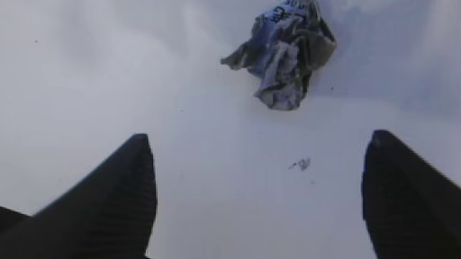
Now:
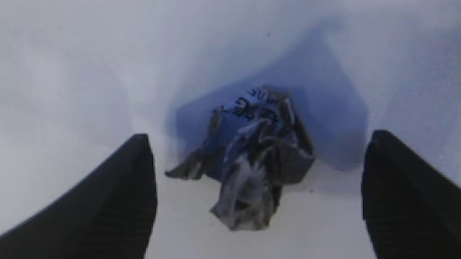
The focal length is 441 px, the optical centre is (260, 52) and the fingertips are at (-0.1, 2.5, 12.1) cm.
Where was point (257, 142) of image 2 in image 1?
[291, 34]
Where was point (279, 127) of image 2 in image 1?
[308, 24]
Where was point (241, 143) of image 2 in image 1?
[279, 33]
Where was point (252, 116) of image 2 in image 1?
[287, 18]
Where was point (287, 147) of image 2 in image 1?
[315, 36]
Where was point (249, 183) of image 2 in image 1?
[287, 53]
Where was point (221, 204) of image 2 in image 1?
[263, 86]
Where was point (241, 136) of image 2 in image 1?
[279, 28]
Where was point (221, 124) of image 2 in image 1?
[262, 27]
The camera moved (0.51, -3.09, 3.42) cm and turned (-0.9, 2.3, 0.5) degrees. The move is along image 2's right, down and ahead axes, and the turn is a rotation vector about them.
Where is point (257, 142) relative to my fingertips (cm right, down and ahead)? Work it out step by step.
In image 1: (291, 34)
Lens distortion: small
With the camera's turn undone = (291, 34) rotated by (0.9, -2.3, -0.5) degrees = (273, 27)
Parallax in y = 27 - 142 = -115 px
Pixels from centre = 27 - 52 = -25 px
Depth = (focal length * move down - pixels from centre * move ahead) / parallax = (441 * (-3.09) - (-25) * 3.42) / (-115) = (-1362.69 - (-85.5)) / (-115) = -1277.19 / (-115) = 11.1 cm
Right of the camera = (x - centre x) * depth / focal length = (257 - 260) * 11.1 / 441 = -0.1 cm
Down from the camera = (y - centre y) * depth / focal length = (142 - 52) * 11.1 / 441 = 2.3 cm
Offset = (right, down, depth) - fingertips = (-0.1, 2.3, 11.1) - (-0.1, 2.5, 12.1) = (0.0, -0.2, -1.0) cm
Between the fingers? yes
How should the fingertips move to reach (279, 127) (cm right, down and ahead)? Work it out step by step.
In image 1: (308, 24)
Lens distortion: small
With the camera's turn undone = (308, 24) rotated by (0.9, -2.3, -0.5) degrees = (290, 17)
Parallax in y = 17 - 127 = -110 px
Pixels from centre = 17 - 52 = -35 px
Depth = (focal length * move down - pixels from centre * move ahead) / parallax = (441 * (-3.09) - (-35) * 3.42) / (-110) = (-1362.69 - (-119.7)) / (-110) = -1242.99 / (-110) = 11.3 cm
Right of the camera = (x - centre x) * depth / focal length = (279 - 260) * 11.3 / 441 = 0.5 cm
Down from the camera = (y - centre y) * depth / focal length = (127 - 52) * 11.3 / 441 = 1.9 cm
Offset = (right, down, depth) - fingertips = (0.5, 1.9, 11.3) - (-0.1, 2.5, 12.1) = (0.6, -0.6, -0.8) cm
Between the fingers? yes
